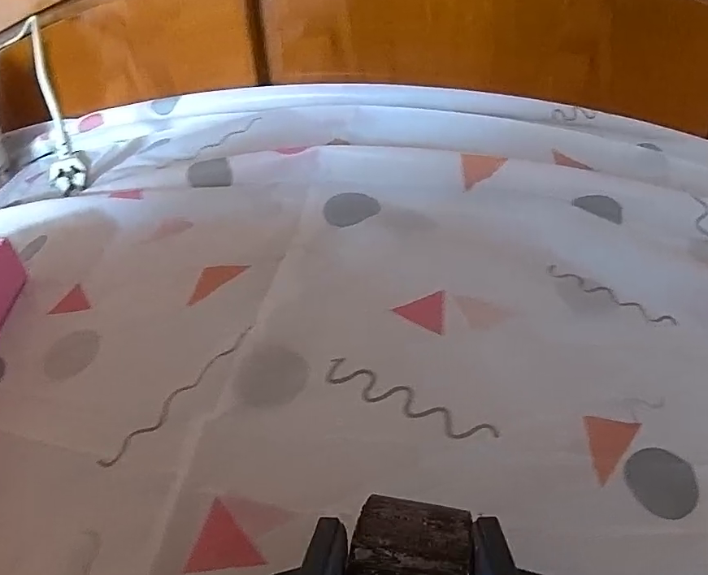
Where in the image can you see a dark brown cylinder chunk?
(407, 565)
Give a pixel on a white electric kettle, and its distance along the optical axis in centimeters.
I don't see any white electric kettle in this image.
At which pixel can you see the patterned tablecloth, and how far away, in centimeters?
(499, 336), 20.1 centimetres
